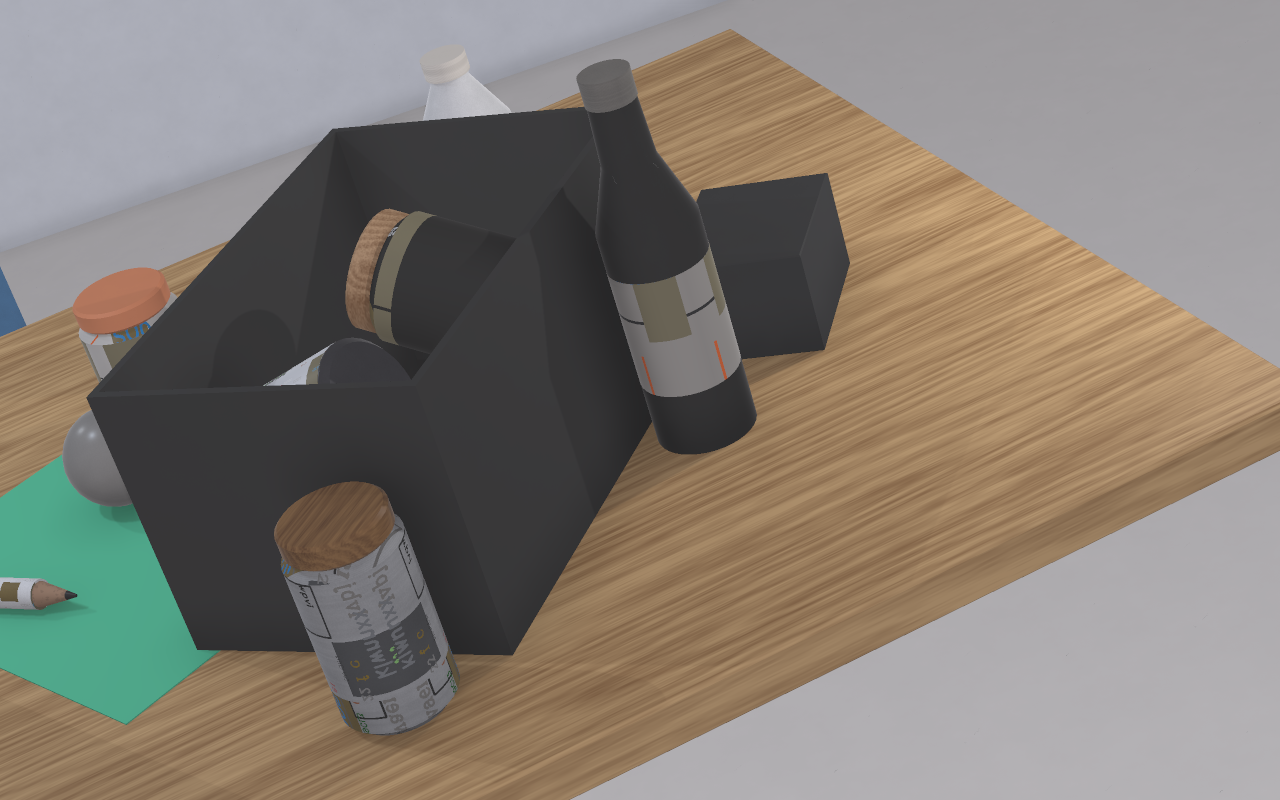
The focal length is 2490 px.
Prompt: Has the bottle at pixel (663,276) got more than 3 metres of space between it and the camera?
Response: No

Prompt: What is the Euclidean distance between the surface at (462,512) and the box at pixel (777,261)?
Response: 0.30 metres

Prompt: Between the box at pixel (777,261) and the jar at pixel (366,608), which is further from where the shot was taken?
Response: The box

